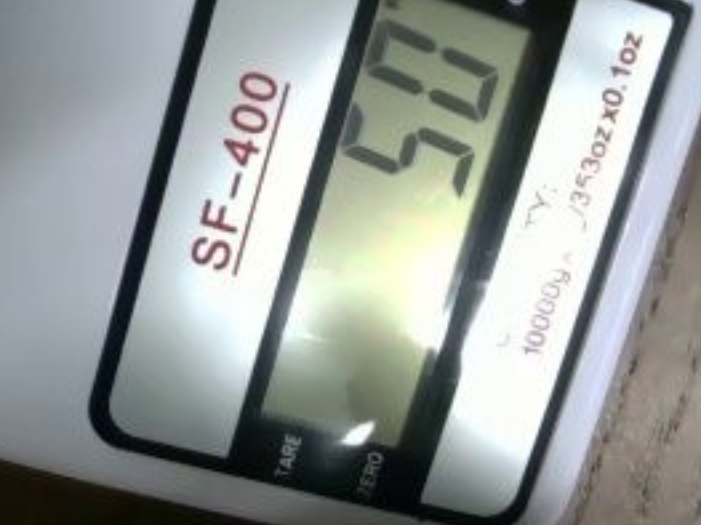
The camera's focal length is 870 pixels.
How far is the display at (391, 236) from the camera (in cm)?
10.2
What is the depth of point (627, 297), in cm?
10.8
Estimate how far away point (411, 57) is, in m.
0.099
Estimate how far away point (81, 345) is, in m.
0.099
